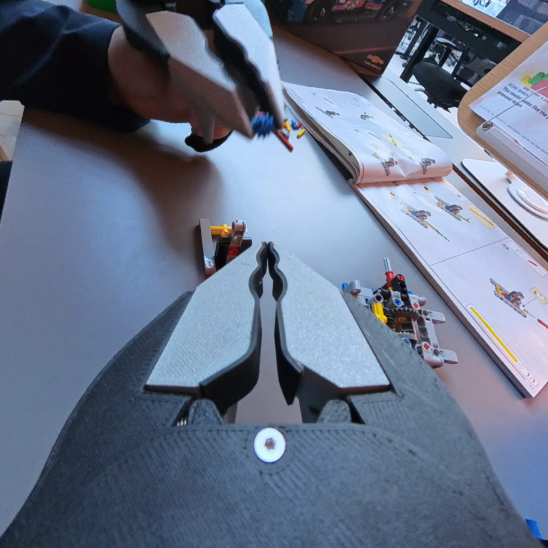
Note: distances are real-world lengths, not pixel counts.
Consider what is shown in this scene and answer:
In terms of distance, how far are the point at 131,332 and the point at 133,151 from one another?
18.6cm

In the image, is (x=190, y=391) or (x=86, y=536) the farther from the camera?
(x=190, y=391)

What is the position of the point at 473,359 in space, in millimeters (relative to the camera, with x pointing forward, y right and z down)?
(227, 171, 73)

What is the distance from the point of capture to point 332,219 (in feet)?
0.909

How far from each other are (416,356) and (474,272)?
283mm

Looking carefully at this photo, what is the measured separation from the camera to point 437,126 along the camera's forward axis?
1.798 feet

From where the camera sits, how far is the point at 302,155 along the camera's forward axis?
33.1 centimetres

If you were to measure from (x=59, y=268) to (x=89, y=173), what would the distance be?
0.098 metres

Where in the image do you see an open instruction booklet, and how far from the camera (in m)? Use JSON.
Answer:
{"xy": [443, 220], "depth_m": 0.329}

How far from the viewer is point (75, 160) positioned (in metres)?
0.218

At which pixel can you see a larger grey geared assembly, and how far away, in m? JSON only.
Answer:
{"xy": [406, 320], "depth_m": 0.202}

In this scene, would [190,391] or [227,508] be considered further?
[190,391]

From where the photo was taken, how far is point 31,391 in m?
0.130

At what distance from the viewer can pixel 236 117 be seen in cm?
14.0

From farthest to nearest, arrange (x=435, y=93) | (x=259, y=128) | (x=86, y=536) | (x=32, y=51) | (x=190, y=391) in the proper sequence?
(x=435, y=93), (x=32, y=51), (x=259, y=128), (x=190, y=391), (x=86, y=536)

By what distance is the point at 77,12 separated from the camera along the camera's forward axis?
21.0 centimetres

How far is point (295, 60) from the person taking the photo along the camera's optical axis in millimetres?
524

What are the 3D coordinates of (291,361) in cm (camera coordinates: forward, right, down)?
(7.1, 0.5, 2.4)

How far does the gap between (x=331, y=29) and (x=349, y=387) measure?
82.3 centimetres
